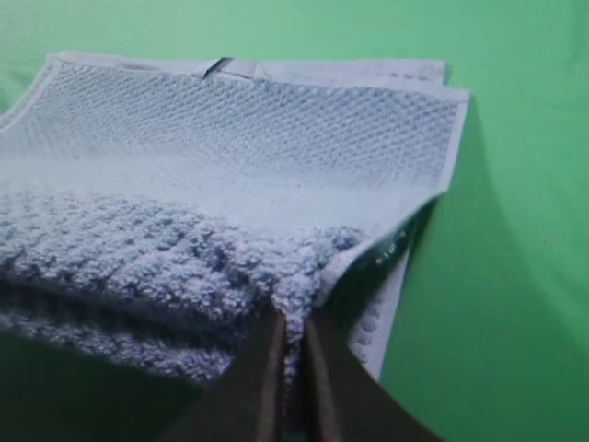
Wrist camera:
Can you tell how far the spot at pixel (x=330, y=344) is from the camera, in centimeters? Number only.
9.5
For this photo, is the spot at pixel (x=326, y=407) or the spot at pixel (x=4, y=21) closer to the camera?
spot at pixel (x=326, y=407)
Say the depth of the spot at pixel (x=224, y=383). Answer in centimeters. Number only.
8.1
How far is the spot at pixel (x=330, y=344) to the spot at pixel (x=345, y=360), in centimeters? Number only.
0.6
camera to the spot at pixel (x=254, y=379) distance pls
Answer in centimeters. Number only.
8.1
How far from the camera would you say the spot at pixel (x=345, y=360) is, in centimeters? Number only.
8.9
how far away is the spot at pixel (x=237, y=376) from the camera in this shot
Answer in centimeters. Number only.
8.3
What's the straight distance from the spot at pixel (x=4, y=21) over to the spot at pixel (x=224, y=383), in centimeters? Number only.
57.9
